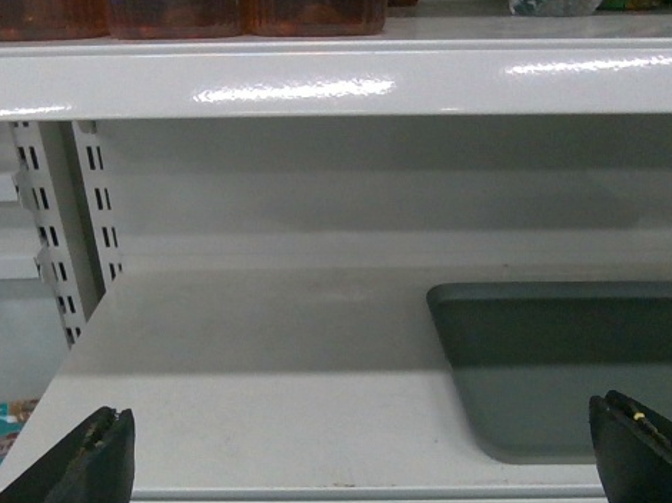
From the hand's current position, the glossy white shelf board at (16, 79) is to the left.
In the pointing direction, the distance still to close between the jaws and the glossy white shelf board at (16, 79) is 7.0 inches.
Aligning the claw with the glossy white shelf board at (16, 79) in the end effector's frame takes 5.1 inches to the left and 0.9 inches up.
